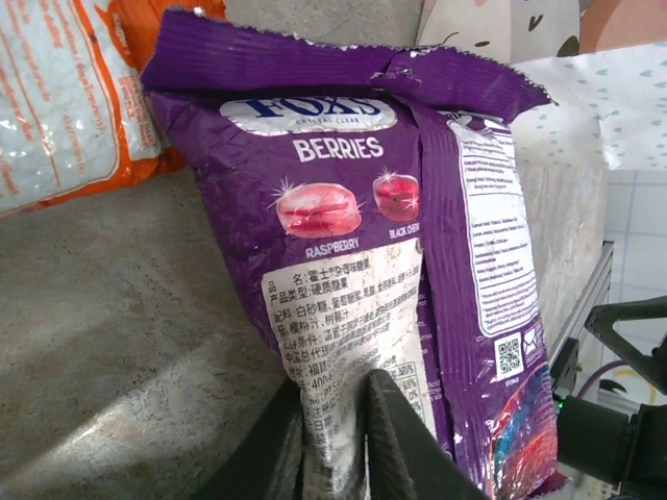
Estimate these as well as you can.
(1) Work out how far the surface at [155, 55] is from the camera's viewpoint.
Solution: 6.7 centimetres.
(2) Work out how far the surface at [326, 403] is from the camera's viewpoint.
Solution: 7.9 centimetres.
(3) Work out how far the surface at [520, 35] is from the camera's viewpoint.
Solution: 13.0 centimetres.
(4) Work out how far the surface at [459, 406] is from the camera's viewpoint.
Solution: 10.5 centimetres.
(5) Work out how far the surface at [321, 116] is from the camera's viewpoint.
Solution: 8.4 centimetres.
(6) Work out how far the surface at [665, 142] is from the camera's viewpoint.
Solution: 16.3 centimetres.
